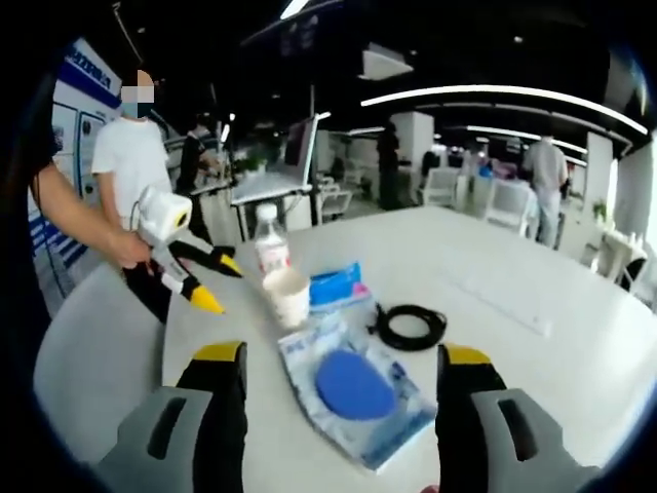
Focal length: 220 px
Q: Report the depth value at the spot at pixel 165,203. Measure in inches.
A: 8.5 inches
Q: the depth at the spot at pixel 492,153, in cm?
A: 244.6 centimeters
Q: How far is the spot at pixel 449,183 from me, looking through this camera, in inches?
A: 104.5 inches
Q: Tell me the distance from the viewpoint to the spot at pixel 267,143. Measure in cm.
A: 335.0 centimeters
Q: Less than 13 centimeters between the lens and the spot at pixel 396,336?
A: No
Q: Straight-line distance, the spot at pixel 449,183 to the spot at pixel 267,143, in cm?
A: 302.7 centimeters
